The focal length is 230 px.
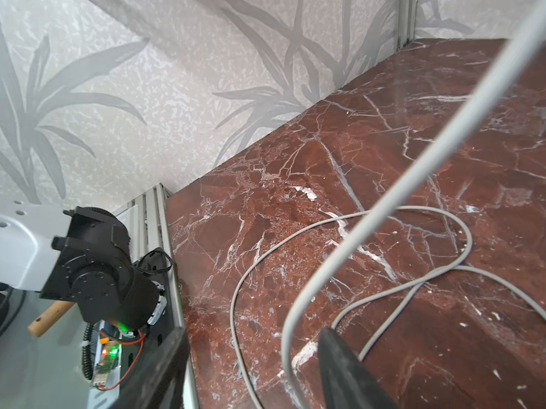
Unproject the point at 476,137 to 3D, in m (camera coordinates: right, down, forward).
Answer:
(0.269, -0.084, 0.340)

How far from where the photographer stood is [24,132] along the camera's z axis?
1.268 ft

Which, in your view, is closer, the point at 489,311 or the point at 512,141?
the point at 489,311

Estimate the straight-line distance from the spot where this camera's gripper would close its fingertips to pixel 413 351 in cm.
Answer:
18.3

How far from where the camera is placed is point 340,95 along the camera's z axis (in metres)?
0.54

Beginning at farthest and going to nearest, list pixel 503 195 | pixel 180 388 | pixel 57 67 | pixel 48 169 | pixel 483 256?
pixel 48 169, pixel 57 67, pixel 503 195, pixel 483 256, pixel 180 388

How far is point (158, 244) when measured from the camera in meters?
0.40

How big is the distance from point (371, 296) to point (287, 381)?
0.364 feet

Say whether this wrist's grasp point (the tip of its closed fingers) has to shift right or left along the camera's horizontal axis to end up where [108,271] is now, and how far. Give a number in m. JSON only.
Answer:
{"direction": "left", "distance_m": 0.155}

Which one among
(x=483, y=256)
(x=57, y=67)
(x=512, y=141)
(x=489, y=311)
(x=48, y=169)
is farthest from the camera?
(x=48, y=169)

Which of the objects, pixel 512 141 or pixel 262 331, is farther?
pixel 512 141

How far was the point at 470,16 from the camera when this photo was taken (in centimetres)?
53.5

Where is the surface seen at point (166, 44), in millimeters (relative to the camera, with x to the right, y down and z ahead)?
(-208, -290, 429)

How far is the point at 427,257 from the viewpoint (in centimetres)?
25.5

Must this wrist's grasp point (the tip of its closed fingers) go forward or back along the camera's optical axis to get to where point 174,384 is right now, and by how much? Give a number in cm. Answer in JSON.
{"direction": "back", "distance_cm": 1.8}

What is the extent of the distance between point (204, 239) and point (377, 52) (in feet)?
2.13

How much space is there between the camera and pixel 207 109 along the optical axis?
0.52 meters

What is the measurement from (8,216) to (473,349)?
39.4 centimetres

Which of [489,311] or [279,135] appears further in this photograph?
[279,135]

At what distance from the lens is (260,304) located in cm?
27.1

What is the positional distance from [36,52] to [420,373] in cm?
64.9

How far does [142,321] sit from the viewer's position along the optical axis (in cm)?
27.3

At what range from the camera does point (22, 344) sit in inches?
13.14

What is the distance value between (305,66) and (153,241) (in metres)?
0.52

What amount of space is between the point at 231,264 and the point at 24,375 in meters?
0.34

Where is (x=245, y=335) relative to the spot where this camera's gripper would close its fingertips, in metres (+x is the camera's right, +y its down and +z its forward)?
(-0.020, 0.084, 0.159)

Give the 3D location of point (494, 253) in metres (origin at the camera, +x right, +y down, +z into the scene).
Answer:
(0.206, 0.043, 0.240)
